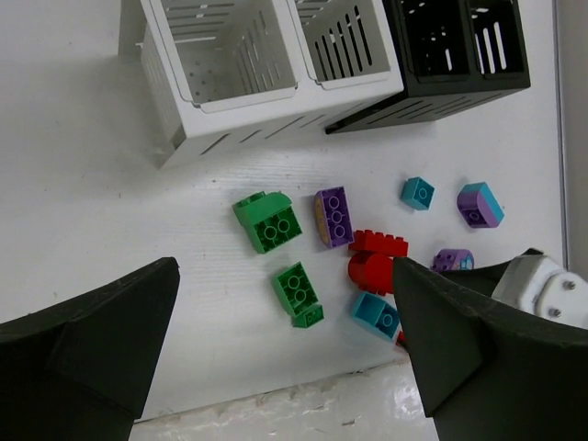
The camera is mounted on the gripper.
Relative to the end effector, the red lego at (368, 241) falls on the right.
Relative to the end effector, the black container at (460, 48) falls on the right.
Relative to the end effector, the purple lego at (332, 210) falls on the right.
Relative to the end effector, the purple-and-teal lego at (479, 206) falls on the right.
